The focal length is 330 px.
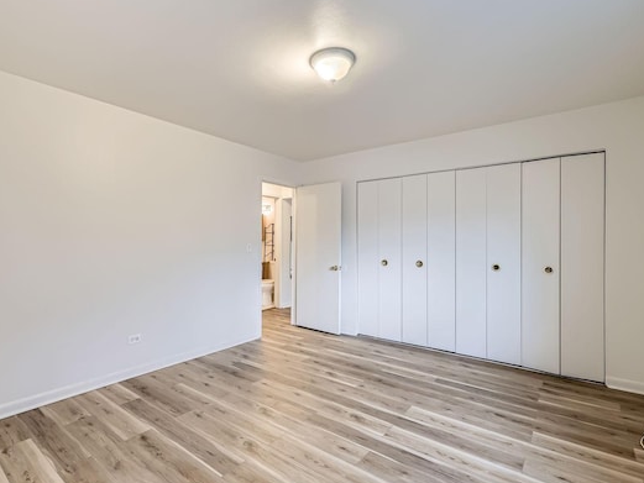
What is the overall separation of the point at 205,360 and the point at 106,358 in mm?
1013

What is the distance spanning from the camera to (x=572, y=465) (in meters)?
2.06

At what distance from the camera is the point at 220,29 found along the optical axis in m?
1.95

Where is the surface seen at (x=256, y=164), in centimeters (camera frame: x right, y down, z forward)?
(-90, -102, 444)

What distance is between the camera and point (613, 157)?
3.21 metres

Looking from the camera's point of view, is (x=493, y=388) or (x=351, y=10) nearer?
(x=351, y=10)

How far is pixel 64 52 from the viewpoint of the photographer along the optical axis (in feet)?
6.94

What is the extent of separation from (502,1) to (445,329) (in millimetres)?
3227

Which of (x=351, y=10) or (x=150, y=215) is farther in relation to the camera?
(x=150, y=215)

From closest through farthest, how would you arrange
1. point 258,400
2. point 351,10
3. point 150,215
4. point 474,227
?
point 351,10
point 258,400
point 150,215
point 474,227

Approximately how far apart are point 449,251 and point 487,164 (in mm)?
1020

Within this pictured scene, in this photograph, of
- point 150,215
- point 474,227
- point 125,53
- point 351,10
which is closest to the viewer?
point 351,10

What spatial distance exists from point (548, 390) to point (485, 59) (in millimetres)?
2799

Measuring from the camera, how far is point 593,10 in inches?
76.4

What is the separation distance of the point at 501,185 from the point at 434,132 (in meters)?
0.92

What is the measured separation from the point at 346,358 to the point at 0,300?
3167 mm

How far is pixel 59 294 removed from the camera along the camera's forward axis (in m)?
2.56

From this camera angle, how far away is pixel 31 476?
1.69 metres

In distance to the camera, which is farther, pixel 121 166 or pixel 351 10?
pixel 121 166

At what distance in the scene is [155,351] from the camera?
3243 mm

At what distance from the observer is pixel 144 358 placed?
3.14 meters

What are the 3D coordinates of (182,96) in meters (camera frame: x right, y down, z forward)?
(-1.21, -1.24, 2.81)

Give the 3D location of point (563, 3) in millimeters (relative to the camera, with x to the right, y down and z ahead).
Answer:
(1231, -1229, 1870)
